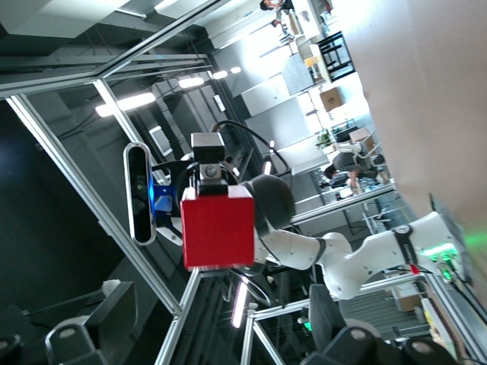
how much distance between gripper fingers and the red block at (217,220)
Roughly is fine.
2 inches
